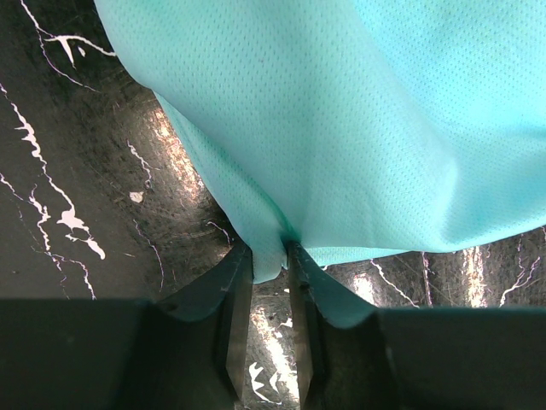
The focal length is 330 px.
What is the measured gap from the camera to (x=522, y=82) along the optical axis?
0.11 meters

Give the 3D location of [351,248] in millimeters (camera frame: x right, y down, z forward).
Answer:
(35, 18, 151)

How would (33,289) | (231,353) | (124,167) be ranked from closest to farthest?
(231,353), (124,167), (33,289)

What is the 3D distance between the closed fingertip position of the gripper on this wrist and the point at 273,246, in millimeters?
5

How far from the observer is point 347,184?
0.12m

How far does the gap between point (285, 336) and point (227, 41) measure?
14.3cm

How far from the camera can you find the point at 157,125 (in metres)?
0.13

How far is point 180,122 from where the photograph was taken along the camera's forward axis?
0.413 ft

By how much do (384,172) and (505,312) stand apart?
9.0 centimetres

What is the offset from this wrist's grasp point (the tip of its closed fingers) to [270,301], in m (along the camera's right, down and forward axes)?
(0.000, 0.027, 0.017)

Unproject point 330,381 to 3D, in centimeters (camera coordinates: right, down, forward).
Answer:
(1.0, 3.1, 6.0)

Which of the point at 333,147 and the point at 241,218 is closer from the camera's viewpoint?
the point at 333,147

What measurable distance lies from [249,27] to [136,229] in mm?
94

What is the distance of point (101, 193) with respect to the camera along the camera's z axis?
0.14 meters

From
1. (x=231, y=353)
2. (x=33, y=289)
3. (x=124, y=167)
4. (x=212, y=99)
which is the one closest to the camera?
(x=231, y=353)

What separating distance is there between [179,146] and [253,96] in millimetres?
39

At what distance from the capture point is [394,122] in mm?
113

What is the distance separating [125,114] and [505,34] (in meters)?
0.13

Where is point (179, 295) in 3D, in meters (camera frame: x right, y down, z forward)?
(-0.025, 0.023, 0.086)

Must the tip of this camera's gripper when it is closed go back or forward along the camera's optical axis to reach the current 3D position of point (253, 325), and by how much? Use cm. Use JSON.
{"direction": "forward", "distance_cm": 2.3}

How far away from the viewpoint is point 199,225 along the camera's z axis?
146 mm

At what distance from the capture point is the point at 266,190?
134 mm

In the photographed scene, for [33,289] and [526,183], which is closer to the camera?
[526,183]

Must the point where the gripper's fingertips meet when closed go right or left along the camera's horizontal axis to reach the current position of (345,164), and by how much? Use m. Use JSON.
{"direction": "right", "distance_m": 0.028}

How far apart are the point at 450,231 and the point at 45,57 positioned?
162 mm

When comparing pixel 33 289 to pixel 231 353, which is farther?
pixel 33 289

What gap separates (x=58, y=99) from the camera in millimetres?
121
